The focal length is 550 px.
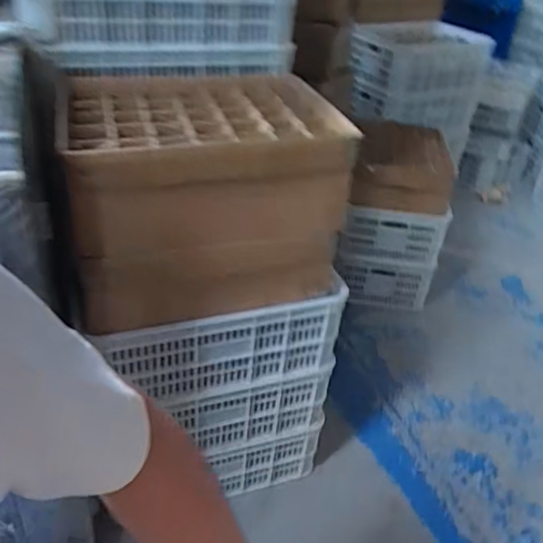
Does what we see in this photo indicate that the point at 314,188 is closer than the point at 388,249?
Yes

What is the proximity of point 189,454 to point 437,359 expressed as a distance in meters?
1.92

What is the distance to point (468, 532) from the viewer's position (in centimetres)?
160.7

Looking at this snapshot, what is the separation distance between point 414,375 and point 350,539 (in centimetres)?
73.9

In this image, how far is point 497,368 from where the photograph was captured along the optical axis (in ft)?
7.15

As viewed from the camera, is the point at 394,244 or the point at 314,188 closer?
the point at 314,188

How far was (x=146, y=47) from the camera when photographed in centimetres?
130.3

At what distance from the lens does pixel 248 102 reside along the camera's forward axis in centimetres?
123.0

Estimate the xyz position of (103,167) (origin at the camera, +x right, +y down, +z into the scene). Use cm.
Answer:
(-28.2, -17.4, 92.4)

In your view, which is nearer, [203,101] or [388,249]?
[203,101]

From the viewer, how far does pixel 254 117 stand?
117.6 cm

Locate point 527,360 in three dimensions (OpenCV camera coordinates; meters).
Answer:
(1.045, 0.362, 2.244)

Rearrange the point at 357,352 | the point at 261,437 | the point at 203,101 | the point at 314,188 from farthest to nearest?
the point at 357,352 > the point at 261,437 > the point at 203,101 > the point at 314,188

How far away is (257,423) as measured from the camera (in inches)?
57.67

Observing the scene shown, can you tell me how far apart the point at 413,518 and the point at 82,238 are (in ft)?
4.08

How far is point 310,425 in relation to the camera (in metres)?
1.55

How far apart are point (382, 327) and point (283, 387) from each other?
3.257ft

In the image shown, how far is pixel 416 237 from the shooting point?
7.261 ft

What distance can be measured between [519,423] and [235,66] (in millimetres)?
1528

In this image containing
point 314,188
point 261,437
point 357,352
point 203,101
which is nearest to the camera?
point 314,188

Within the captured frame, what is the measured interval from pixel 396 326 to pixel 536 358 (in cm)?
58.5

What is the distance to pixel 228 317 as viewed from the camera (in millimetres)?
1217

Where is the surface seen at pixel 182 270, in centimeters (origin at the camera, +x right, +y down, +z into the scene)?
(-18.0, -0.2, 110.9)
